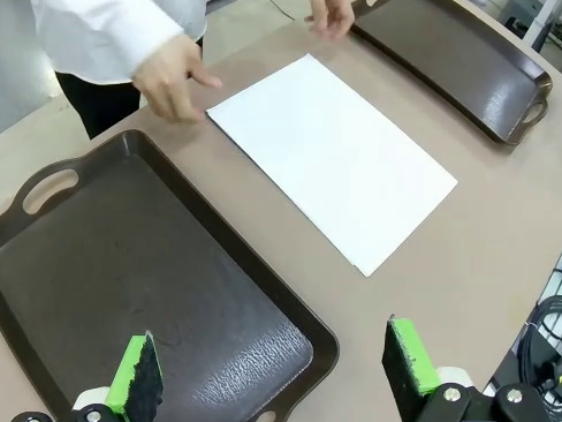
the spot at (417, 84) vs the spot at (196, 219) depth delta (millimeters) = 168
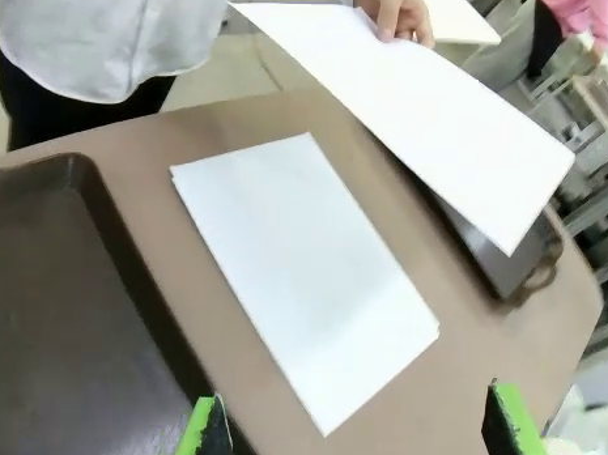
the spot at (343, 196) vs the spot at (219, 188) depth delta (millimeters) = 91
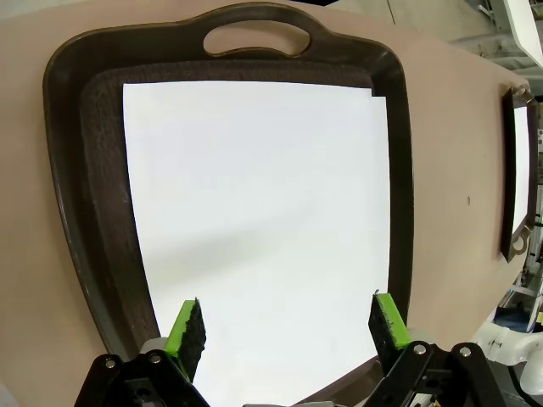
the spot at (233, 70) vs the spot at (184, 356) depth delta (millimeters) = 99
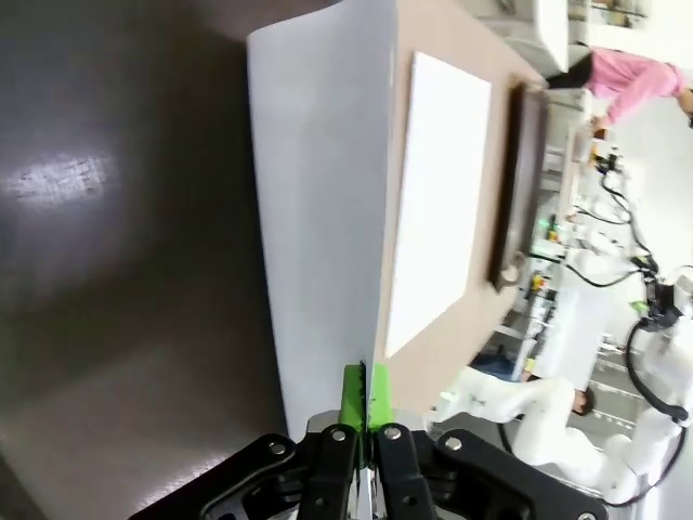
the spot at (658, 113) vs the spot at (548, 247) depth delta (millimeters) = 1384
